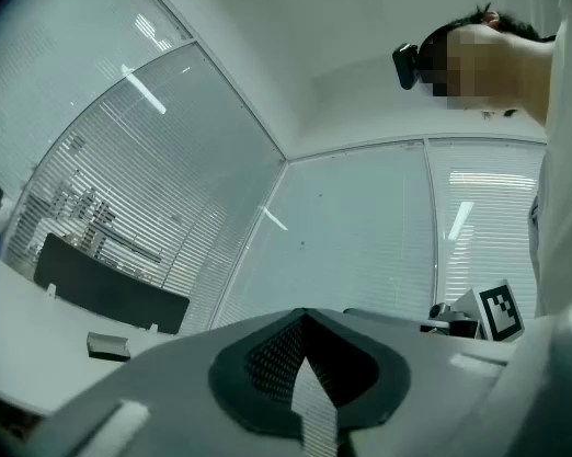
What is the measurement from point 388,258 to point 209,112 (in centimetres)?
135.1

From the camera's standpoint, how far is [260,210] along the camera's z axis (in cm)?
133.5

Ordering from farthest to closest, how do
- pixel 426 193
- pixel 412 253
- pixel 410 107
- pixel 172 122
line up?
1. pixel 410 107
2. pixel 172 122
3. pixel 426 193
4. pixel 412 253

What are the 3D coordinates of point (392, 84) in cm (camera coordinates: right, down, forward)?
(119.2, -170.6, 132.9)

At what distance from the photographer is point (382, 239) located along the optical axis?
694 millimetres

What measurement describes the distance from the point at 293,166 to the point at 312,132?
50.0cm

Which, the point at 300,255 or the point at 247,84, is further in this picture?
the point at 247,84

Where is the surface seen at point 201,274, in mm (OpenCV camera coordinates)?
(-542, 288, 991)

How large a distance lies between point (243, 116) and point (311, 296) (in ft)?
4.363

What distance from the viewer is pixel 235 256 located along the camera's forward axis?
118.5 centimetres

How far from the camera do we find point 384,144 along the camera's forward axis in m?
0.967

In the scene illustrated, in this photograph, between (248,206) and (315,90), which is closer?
(248,206)

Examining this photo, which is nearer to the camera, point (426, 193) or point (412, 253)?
point (412, 253)

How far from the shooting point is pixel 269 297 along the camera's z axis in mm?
899

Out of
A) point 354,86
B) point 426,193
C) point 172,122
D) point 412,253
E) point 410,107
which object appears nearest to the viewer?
point 412,253

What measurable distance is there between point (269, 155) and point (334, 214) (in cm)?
83.7

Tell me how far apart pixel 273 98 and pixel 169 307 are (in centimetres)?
179.0

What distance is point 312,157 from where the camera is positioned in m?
1.354

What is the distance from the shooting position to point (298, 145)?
5.174ft

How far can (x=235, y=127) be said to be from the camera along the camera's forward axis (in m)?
1.097

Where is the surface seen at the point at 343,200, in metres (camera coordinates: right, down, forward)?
(0.344, -0.174, 0.948)

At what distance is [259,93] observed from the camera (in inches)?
46.70

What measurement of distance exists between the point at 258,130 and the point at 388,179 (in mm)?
1064
